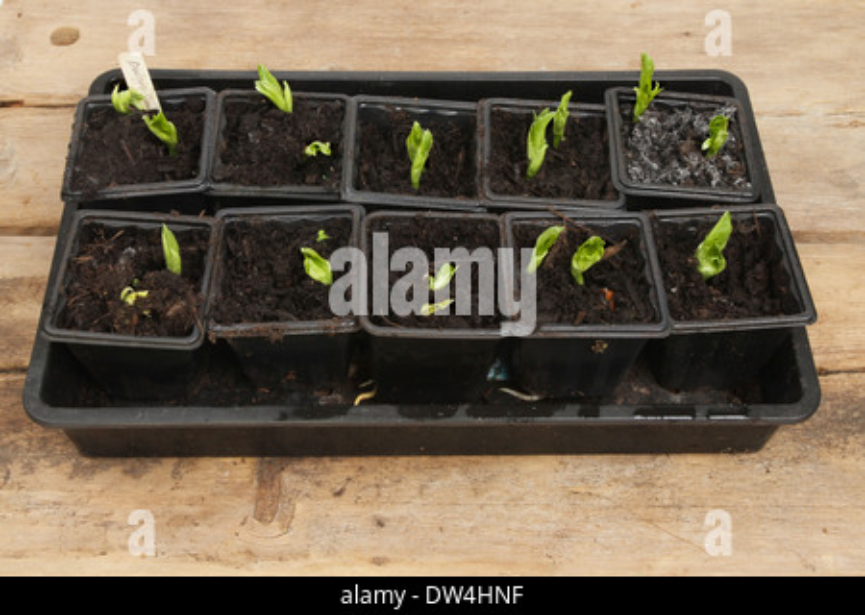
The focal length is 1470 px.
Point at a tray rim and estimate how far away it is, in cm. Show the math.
Pixel: (387, 410)
Edges: (35, 352), (802, 329)
Apparent size = sqrt((802 - 35)^2 + (352 - 329)^2) = 767 px
Real size ≈ 36.1 cm
Depth = focal length * real size / apparent size = 1470 * 36.1 / 767 = 69.2 cm
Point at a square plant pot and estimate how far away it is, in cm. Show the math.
Pixel: (437, 333)
Edges: (431, 212), (433, 402)
Apparent size = sqrt((433 - 431)^2 + (402 - 212)^2) = 190 px
Real size ≈ 9.2 cm
Depth = focal length * real size / apparent size = 1470 * 9.2 / 190 = 71.2 cm
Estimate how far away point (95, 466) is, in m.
0.719
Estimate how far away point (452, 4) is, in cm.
90.3
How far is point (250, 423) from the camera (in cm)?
69.3
